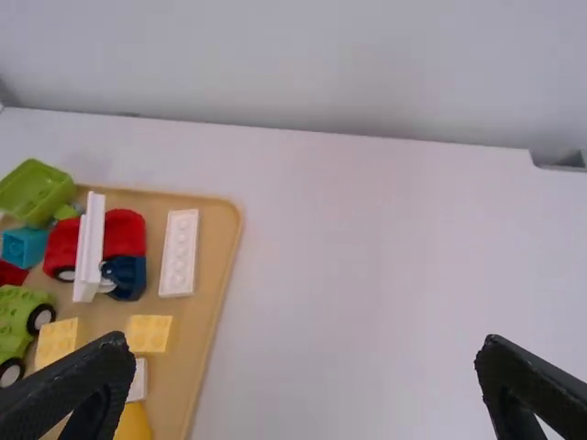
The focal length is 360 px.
From the camera's view, which way would the green open block seen at [36, 192] have to be slid to move it toward the gripper, right or left?
Answer: Right
Is the flat white plate seen at [179, 254]'s pixel x-coordinate less than half the image width?
Answer: Yes
For the green open block seen at [36, 192] to come early in a sideways sweep across the picture, which side should the sweep start on, right or left?
Answer: Left
